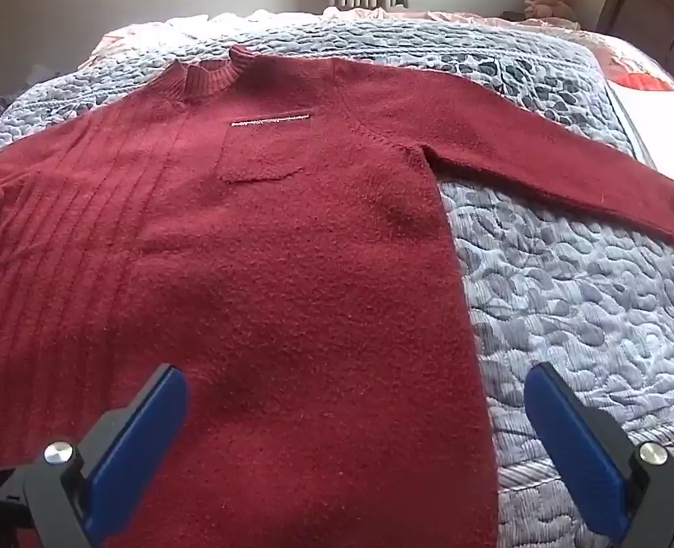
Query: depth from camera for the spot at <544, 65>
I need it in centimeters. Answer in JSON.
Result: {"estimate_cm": 44.8}
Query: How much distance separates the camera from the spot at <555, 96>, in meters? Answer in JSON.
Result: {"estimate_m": 0.431}
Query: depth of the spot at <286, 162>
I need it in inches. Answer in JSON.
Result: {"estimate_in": 14.4}
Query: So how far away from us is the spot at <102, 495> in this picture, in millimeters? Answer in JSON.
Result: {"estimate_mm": 66}
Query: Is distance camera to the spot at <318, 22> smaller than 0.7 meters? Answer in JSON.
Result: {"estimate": true}
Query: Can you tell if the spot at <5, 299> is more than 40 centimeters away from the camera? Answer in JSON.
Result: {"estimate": false}
